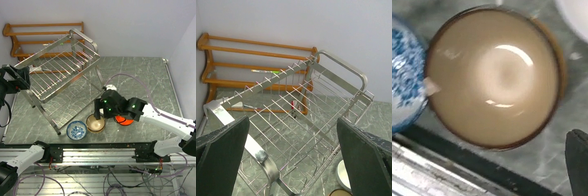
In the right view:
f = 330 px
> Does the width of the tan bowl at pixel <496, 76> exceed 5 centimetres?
Yes.
